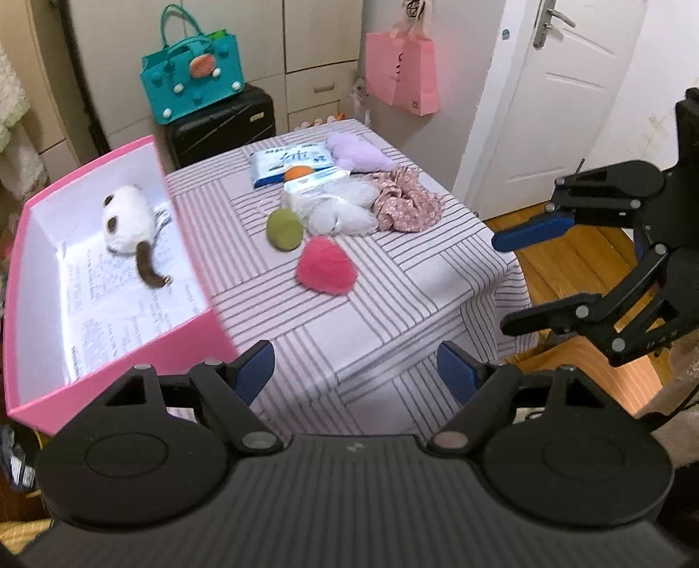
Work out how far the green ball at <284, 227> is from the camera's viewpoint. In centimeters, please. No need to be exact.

around 35 centimeters

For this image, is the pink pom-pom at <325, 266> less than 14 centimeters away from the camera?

no

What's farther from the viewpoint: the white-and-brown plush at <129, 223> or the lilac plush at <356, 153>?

the lilac plush

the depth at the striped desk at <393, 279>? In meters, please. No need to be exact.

around 0.35 meters

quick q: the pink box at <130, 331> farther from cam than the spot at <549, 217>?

yes

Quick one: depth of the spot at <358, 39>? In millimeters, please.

around 1111 millimeters

